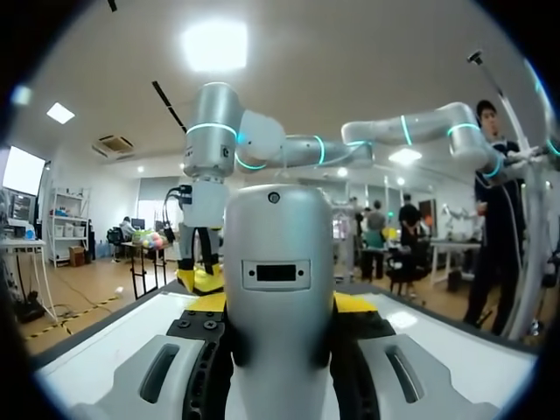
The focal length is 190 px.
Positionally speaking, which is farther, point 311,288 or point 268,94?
point 268,94

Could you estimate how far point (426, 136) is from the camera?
0.393 meters

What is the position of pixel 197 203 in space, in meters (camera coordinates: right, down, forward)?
(-0.137, -0.021, 0.270)

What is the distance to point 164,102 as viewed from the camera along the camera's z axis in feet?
5.991

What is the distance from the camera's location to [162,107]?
6.286 ft

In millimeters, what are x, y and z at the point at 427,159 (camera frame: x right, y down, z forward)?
(3549, -1412, 3432)

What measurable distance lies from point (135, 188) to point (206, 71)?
14.839ft

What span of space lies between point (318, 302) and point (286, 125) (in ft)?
10.438

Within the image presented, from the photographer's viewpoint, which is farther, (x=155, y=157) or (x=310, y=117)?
(x=155, y=157)

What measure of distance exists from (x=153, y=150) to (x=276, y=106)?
2.891 m

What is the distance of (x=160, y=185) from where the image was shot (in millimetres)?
4308

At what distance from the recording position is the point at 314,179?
4459mm

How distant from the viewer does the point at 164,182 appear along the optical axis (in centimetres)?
433.3

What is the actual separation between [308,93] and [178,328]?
258.8 centimetres

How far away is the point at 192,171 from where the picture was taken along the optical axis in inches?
10.89

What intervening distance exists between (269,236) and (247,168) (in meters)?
0.389

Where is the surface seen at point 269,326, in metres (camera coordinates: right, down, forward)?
(-0.006, 0.045, 0.067)

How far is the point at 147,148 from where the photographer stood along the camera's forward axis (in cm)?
300.7

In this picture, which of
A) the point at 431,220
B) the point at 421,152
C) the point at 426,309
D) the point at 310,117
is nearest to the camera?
the point at 426,309

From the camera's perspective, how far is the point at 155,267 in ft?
7.021

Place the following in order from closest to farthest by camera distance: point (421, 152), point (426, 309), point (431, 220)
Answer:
point (426, 309) < point (421, 152) < point (431, 220)

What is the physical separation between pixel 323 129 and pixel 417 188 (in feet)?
11.877

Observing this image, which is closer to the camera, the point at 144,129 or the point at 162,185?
the point at 144,129
